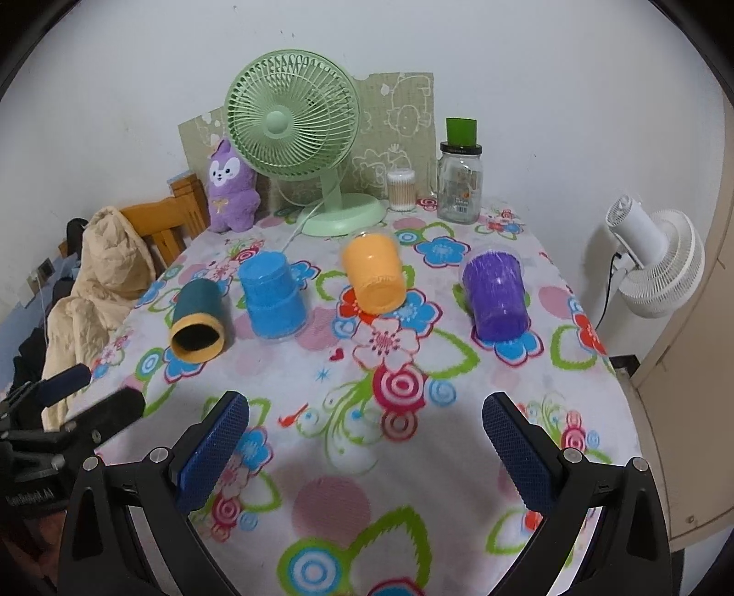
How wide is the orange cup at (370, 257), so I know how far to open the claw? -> Around 6 cm
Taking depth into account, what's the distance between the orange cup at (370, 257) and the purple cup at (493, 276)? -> Around 13 cm
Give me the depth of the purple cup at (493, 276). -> Around 25 cm
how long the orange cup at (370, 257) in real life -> Around 9 cm
